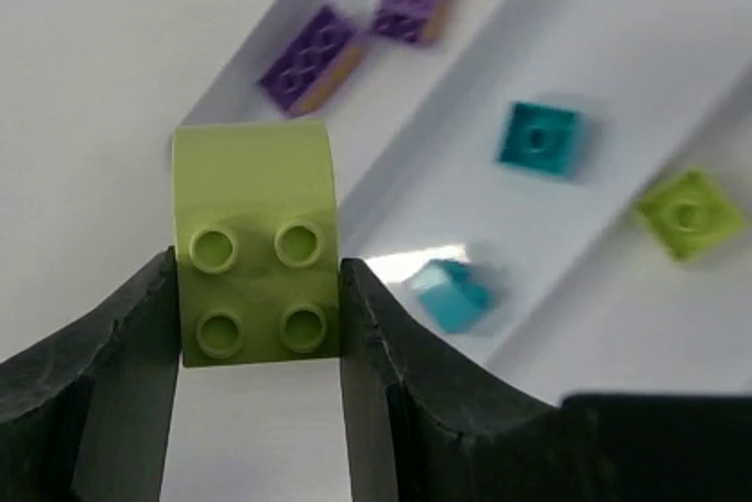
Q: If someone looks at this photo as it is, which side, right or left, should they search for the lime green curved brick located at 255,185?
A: Left
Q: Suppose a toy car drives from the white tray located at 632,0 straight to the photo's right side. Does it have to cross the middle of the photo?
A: No
